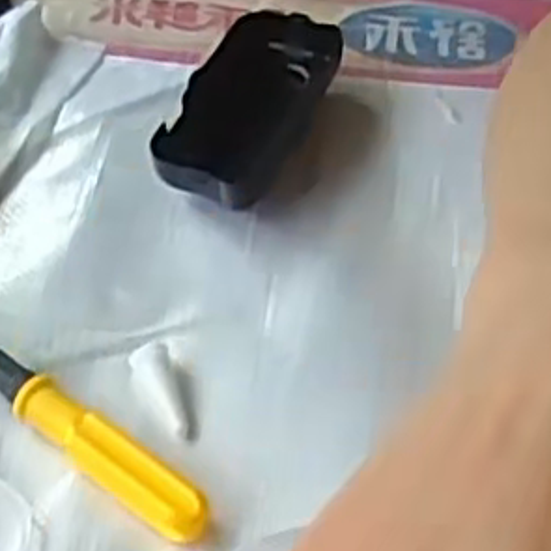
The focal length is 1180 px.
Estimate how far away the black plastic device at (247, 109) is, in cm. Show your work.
Edges: (305, 15), (190, 193)
Actual size ~ 9.3 cm
Size in pixels = sqrt((305 - 190)**2 + (193 - 15)**2) = 212 px
Distance = focal length * actual size / size in pixels = 1180 * 9.3 / 212 = 51.8 cm
